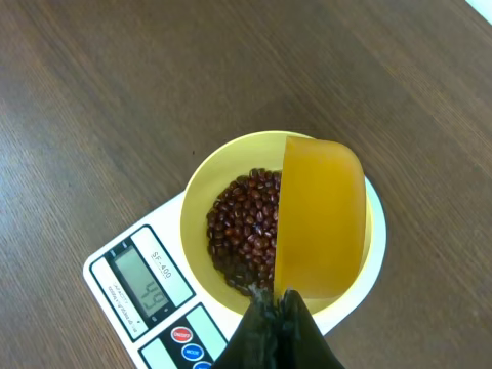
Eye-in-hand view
- To protect a centred gripper from the display, on which side should a bumper pad go, right or left?
(a) left
(b) right
- (a)
- Could the gripper sweep through the whole left half of the photo and hit the display?
(a) no
(b) yes
- (b)
